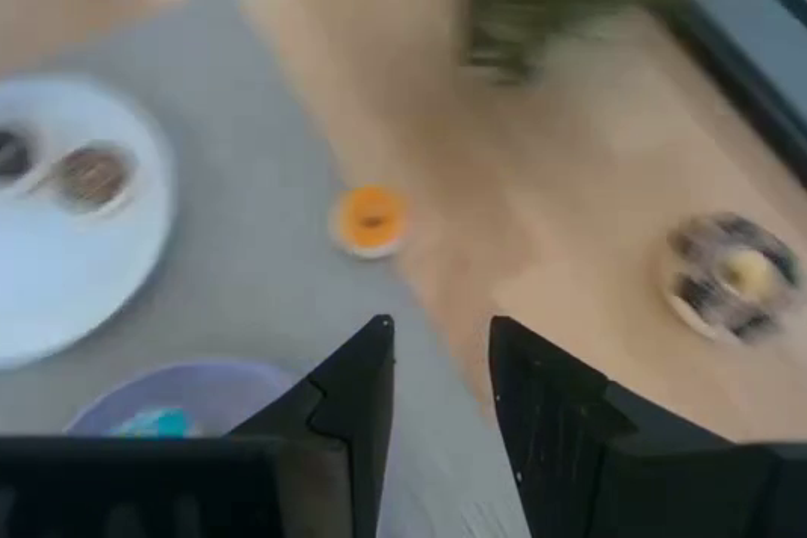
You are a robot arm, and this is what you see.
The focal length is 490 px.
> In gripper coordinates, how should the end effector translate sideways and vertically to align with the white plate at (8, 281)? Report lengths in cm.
Aligning the claw with the white plate at (8, 281) in the gripper's frame takes 27 centimeters to the left and 7 centimeters down.
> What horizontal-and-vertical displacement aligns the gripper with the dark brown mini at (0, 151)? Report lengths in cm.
Left 28 centimeters / up 1 centimeter.
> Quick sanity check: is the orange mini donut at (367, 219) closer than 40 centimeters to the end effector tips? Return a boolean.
True
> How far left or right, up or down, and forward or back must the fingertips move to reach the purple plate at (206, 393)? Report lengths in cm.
Left 13 centimeters / down 12 centimeters / forward 16 centimeters.
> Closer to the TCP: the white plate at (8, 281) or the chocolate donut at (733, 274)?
The chocolate donut.
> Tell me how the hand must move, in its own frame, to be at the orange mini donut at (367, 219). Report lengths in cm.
Move 3 centimeters to the left, 3 centimeters down and 22 centimeters forward.
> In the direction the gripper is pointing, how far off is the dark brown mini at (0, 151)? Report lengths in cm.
About 24 centimeters.
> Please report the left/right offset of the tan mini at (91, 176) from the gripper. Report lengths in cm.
Left 22 centimeters.
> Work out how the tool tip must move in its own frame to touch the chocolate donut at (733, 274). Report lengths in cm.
The hand-frame displacement from the fingertips to the chocolate donut at (733, 274) is 20 centimeters to the right, 6 centimeters down and 20 centimeters forward.
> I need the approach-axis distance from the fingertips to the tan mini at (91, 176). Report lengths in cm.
About 23 centimeters.
